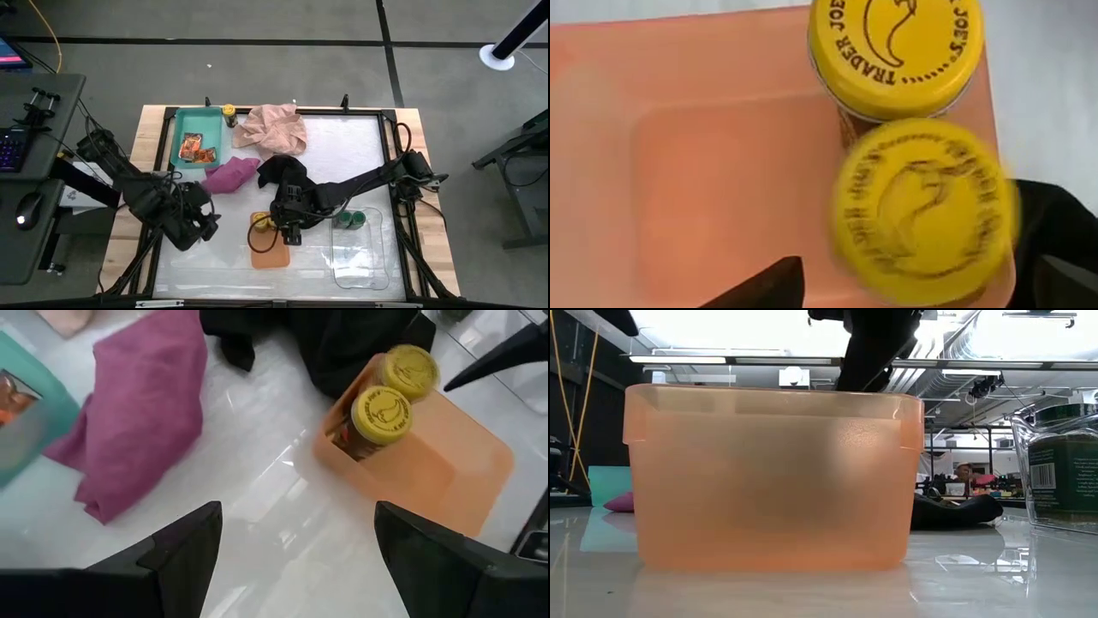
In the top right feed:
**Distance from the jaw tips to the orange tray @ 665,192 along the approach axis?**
Around 107 millimeters.

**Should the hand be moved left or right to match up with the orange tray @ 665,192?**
Left.

